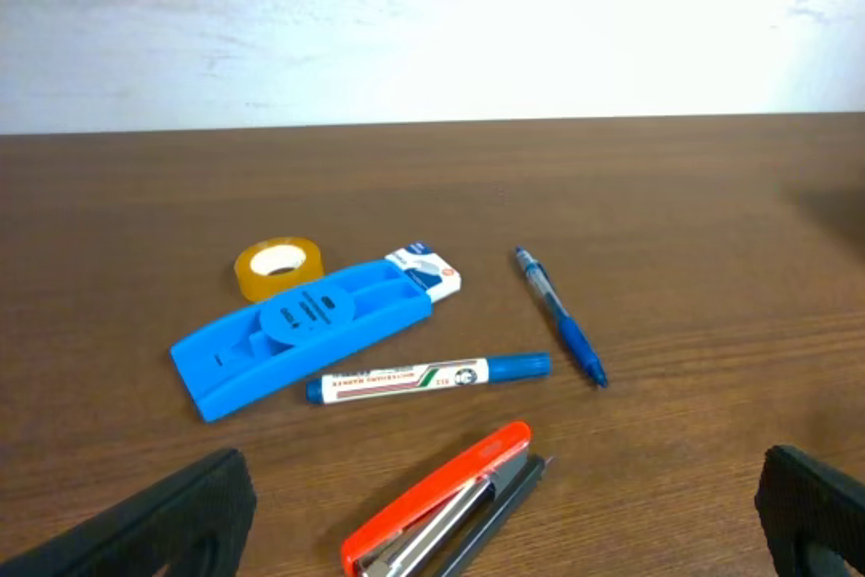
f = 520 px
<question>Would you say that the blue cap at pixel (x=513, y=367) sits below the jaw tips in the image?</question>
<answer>No.</answer>
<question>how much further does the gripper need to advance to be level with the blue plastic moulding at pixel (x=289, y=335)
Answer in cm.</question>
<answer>Estimated 18.0cm.</answer>
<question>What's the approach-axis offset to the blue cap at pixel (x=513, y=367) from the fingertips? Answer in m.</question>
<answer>0.187m from the fingertips.</answer>
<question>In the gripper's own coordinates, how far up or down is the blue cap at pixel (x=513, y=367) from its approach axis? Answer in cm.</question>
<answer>It's 10.6cm down in the gripper's frame.</answer>
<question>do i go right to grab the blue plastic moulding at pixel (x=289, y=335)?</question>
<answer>no</answer>
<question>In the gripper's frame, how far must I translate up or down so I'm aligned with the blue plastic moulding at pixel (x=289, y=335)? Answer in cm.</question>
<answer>You'd move 8.0cm down.</answer>
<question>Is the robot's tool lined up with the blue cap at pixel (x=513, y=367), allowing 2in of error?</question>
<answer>no</answer>
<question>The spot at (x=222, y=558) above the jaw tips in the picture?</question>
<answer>No.</answer>
